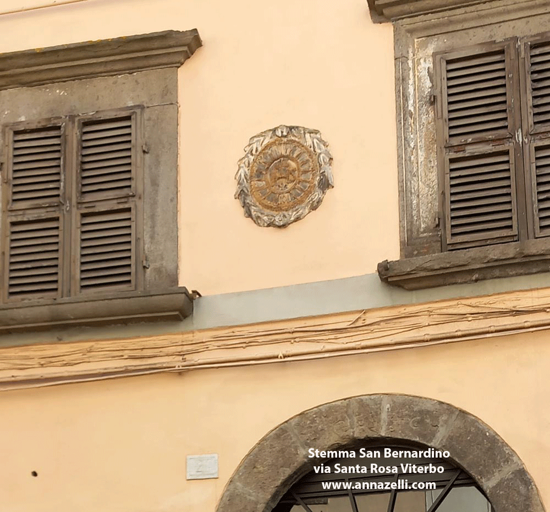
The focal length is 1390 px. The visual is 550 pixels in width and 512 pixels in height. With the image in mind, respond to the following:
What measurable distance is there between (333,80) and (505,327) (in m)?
1.95

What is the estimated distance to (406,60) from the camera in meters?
8.38

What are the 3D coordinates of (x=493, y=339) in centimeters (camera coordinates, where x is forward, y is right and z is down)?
(768, 121, 46)

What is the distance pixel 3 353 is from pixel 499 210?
3112mm

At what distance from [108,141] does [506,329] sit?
284 cm

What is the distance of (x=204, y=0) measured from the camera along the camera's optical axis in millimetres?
8984

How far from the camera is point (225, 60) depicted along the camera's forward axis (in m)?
8.80

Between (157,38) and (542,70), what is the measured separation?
2.42m

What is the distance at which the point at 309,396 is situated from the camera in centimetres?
793

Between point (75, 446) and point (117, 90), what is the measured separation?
2.28 metres

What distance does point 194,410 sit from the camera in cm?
812

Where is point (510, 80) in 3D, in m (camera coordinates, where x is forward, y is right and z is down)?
(8.12, 1.38, -1.03)

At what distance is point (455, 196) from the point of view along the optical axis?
805 cm

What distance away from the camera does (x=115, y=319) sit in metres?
8.30

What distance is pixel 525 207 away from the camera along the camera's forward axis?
7879 millimetres

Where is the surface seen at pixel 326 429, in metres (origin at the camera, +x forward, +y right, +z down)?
(7.81, 0.29, 0.98)

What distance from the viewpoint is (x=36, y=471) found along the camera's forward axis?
8.24 metres

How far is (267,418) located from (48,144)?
7.76 feet
